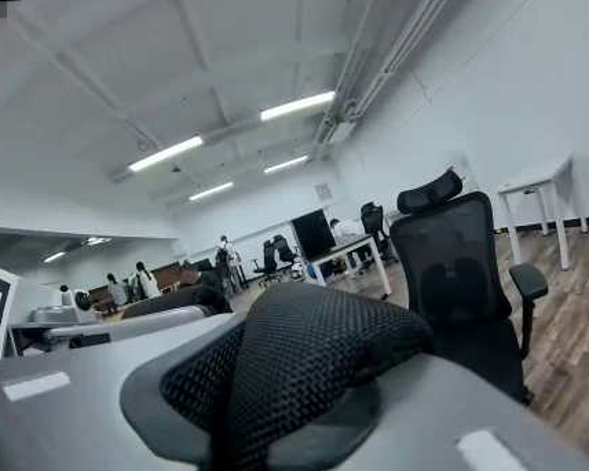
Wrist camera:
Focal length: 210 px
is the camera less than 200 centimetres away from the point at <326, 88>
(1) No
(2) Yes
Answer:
(1) No
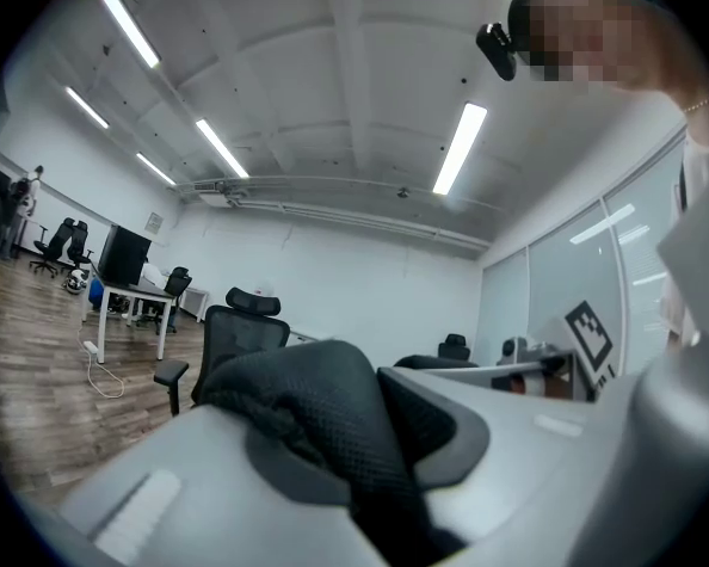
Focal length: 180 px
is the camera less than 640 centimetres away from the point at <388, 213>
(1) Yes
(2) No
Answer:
(1) Yes
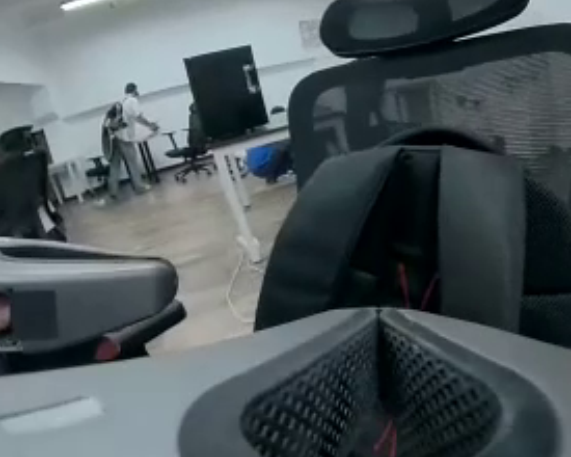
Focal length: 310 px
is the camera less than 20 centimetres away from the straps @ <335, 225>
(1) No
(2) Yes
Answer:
(1) No
